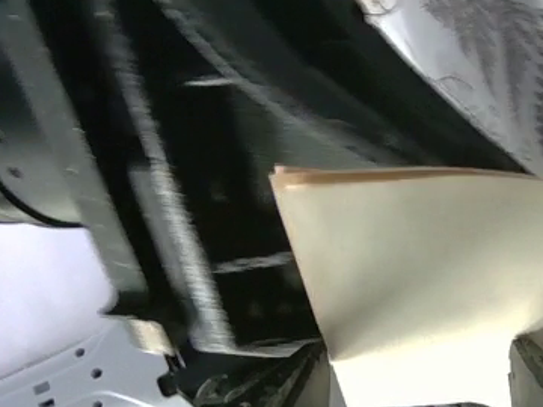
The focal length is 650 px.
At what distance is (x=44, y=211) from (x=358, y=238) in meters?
0.098

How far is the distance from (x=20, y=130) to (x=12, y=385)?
0.268 m

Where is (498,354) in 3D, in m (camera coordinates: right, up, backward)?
(0.048, -0.032, -0.132)

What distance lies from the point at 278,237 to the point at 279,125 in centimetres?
2.6

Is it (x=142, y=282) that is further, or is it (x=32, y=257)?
(x=32, y=257)

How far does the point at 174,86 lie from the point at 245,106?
0.042 feet

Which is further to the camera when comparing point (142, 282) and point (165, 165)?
point (142, 282)

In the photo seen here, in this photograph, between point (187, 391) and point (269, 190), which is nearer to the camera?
point (269, 190)

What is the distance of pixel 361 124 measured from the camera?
115 millimetres

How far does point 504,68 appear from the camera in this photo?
0.158 meters

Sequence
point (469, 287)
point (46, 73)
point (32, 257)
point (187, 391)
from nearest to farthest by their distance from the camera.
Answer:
point (469, 287) → point (46, 73) → point (187, 391) → point (32, 257)

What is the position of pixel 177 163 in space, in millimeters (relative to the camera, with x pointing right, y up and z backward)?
(-17, 7, -133)

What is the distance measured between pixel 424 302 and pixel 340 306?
18 mm

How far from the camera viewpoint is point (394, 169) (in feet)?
0.374

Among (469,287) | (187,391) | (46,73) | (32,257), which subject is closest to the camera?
(469,287)

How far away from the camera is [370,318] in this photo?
5.22 inches

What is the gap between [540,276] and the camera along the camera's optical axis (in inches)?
4.32

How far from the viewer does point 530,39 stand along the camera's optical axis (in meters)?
0.140

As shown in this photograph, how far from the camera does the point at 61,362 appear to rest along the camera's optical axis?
39.8 centimetres

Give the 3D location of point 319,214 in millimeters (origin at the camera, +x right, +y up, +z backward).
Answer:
(9, -2, -119)

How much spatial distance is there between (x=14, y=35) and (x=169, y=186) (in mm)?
41

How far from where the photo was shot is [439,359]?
0.137 m

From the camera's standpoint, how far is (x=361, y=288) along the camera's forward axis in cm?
12.7
